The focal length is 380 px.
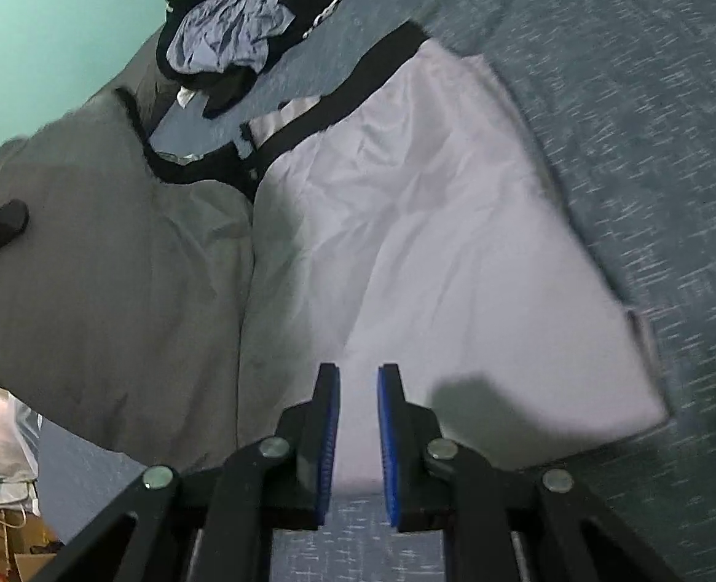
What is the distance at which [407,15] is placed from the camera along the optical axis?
0.35m

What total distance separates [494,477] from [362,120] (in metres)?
0.25

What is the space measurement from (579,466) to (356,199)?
19.3cm

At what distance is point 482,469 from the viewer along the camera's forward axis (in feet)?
0.24

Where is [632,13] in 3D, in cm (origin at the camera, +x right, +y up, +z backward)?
(20.6, 20.6, -16.7)

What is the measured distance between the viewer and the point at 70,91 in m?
0.97

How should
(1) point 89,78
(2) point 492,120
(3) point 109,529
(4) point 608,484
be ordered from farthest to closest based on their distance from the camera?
(1) point 89,78 → (2) point 492,120 → (4) point 608,484 → (3) point 109,529

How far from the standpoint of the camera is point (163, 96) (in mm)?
822

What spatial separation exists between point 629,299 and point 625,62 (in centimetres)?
16.4

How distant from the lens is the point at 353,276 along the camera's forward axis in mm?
216

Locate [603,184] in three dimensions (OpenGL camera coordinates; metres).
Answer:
(0.131, 0.056, -0.166)

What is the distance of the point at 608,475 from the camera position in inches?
4.64

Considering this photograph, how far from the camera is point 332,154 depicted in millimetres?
264

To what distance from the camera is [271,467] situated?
0.243 feet

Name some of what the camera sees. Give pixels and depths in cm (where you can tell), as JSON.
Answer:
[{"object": "bed", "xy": [700, 165]}, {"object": "grey garment", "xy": [423, 227], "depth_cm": 19.9}]

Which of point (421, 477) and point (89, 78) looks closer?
point (421, 477)

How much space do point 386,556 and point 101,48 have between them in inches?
58.15
